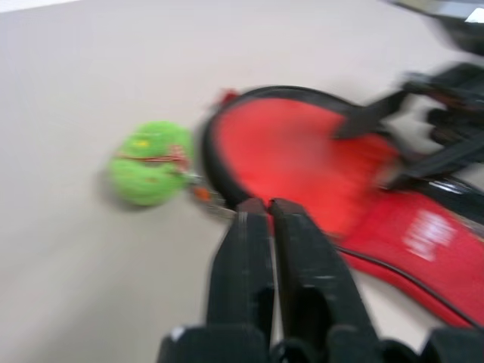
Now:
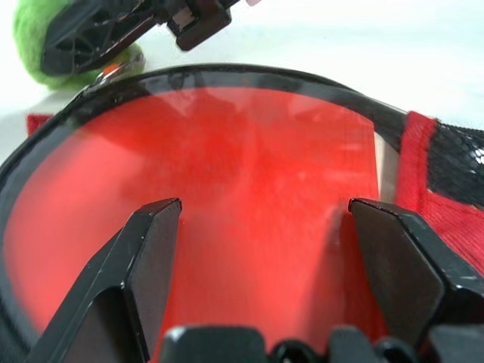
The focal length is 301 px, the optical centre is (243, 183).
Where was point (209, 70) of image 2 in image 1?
[323, 96]
